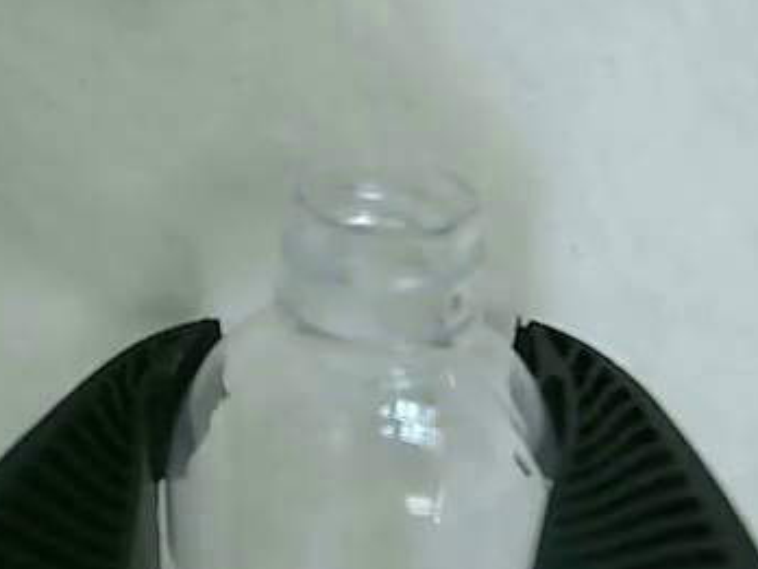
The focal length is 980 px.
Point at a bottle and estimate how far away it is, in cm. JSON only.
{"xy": [358, 485], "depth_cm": 10.5}
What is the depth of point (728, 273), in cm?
12.5
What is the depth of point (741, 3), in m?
0.111
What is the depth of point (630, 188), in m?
0.120
